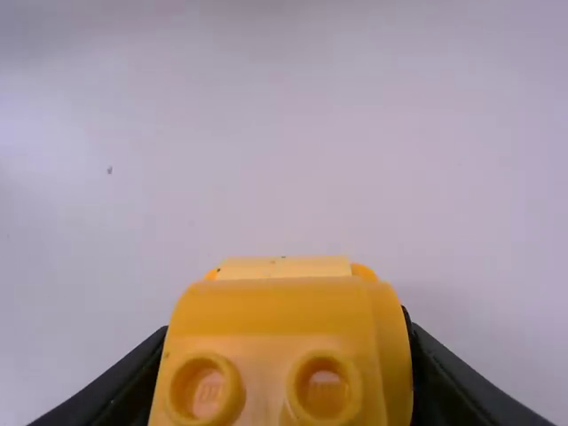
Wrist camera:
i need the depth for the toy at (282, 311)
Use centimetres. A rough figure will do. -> about 7 cm
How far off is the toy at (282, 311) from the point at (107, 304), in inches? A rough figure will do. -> about 3 in
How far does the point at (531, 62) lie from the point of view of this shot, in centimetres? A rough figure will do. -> about 17 cm
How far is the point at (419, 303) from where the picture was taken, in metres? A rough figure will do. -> about 0.11 m
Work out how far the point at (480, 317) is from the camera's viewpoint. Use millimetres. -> about 109 mm
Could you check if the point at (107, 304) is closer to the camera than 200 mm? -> yes
